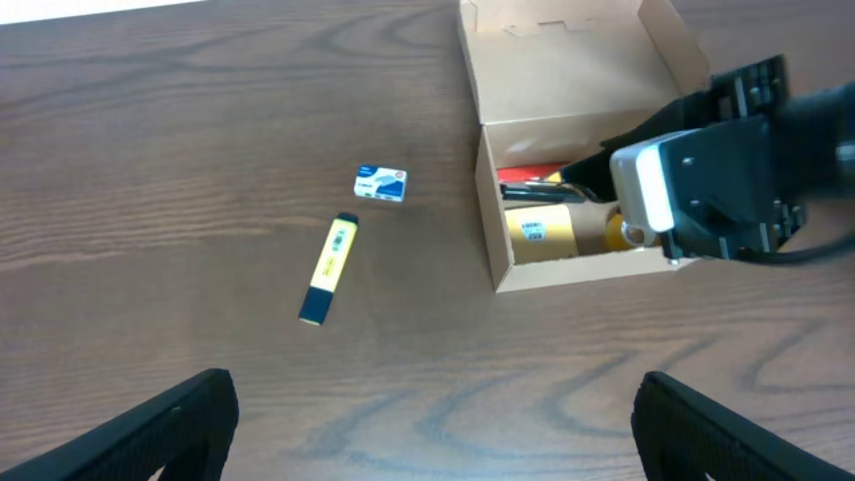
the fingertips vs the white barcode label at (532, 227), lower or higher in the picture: lower
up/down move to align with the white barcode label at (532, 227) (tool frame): 11.2 cm down
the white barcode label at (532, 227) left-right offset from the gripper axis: 10.4 cm right
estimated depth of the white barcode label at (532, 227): 44.4 cm
